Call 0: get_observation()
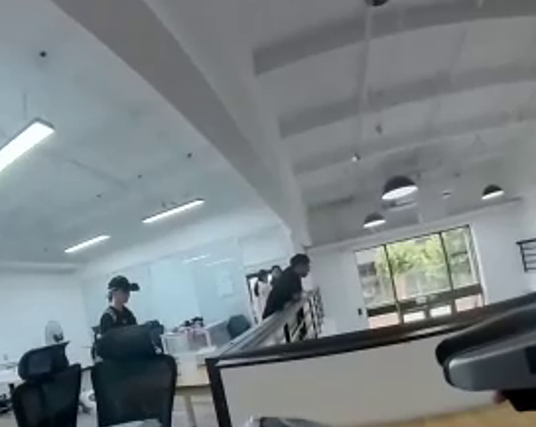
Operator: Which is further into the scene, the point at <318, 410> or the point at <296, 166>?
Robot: The point at <296, 166>
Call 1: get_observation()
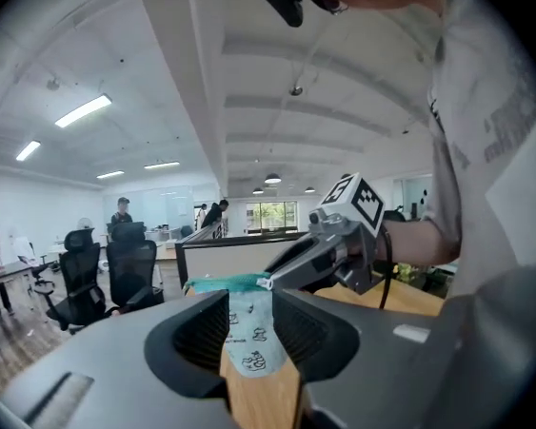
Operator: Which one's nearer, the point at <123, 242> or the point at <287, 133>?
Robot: The point at <123, 242>
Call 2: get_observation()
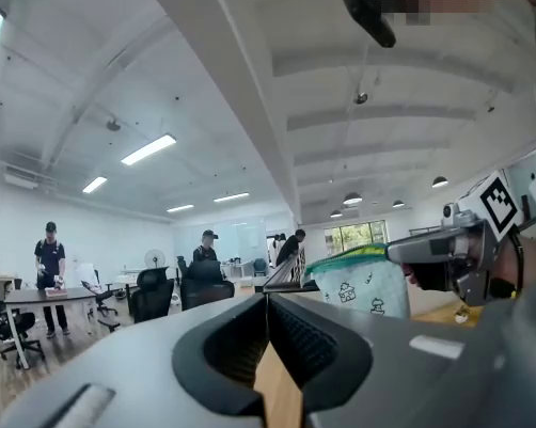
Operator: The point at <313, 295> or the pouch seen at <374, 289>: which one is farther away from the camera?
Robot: The point at <313, 295>
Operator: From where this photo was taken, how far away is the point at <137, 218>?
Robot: 15.8 ft
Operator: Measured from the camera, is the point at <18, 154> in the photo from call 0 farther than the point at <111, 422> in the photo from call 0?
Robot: Yes
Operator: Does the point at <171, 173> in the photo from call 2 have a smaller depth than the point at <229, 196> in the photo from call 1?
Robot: Yes
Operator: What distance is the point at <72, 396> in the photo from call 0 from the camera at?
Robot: 3.9 ft
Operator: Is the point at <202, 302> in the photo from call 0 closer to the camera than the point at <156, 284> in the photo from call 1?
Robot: No
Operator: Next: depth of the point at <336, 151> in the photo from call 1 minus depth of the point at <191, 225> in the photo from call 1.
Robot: 2.6 ft
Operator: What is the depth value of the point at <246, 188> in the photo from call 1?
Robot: 21.9 ft
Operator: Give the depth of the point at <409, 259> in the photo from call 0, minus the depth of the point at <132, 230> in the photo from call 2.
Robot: 6.0 ft
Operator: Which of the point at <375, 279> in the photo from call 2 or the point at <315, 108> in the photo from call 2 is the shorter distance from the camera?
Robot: The point at <375, 279> in the photo from call 2
